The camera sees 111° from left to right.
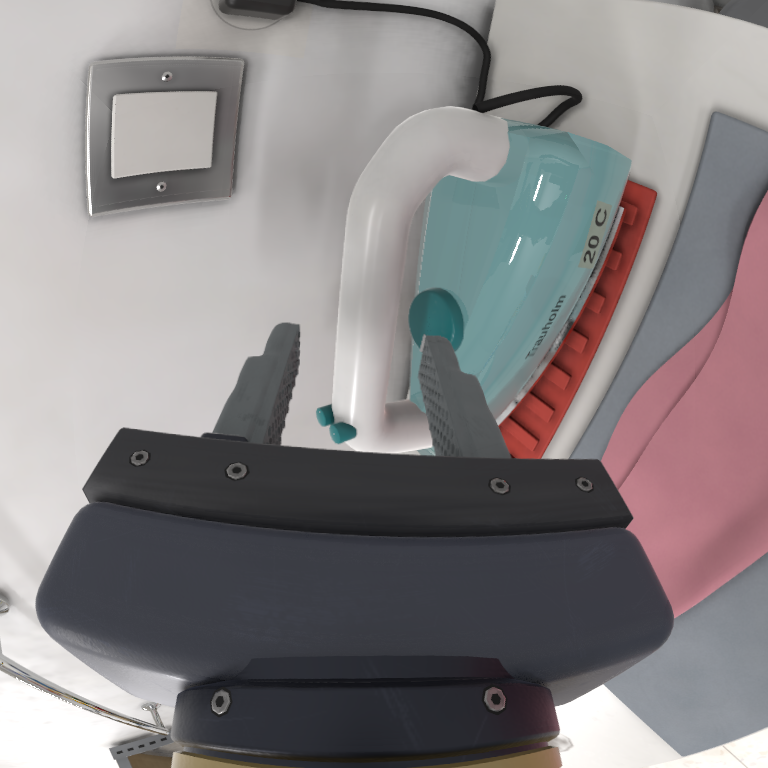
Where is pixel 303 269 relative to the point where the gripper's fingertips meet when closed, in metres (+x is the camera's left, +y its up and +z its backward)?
(0.049, 0.069, -0.111)

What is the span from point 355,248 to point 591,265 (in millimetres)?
130

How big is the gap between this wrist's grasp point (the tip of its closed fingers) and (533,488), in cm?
10.3

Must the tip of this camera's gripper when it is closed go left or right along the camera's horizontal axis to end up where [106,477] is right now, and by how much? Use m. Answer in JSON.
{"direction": "left", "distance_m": 0.043}

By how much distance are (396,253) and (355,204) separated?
1.09 inches

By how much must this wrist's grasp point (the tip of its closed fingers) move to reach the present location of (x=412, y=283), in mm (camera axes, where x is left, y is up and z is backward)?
(-35, 76, -184)

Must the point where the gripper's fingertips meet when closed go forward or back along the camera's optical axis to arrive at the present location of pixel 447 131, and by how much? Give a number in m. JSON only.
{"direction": "back", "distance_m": 0.021}

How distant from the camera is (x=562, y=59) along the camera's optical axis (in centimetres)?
18.3

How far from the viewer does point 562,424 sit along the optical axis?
0.27 metres

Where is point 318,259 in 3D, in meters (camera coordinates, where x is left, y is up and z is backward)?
(0.048, 0.091, -0.276)

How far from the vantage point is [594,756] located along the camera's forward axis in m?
0.28

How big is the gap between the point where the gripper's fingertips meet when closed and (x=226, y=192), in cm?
13.2

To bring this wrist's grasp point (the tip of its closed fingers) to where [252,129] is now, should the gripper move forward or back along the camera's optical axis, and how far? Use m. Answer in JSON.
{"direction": "forward", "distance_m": 0.029}

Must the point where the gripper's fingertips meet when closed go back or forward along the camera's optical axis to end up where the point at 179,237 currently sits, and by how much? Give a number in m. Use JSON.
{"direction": "forward", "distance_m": 0.043}

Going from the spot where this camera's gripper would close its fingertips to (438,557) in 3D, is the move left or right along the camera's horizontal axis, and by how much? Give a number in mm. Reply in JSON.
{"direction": "right", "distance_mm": 18}

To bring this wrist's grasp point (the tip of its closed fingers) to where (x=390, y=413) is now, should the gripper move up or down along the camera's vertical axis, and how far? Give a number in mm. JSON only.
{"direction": "down", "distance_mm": 33}

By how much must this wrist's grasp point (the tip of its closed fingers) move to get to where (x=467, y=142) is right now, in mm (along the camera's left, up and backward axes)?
(-46, 91, 15)

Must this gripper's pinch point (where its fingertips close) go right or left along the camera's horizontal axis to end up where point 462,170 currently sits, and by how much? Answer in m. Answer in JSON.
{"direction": "right", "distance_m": 0.046}

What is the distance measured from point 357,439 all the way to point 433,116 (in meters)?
0.17

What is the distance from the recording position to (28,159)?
122 millimetres
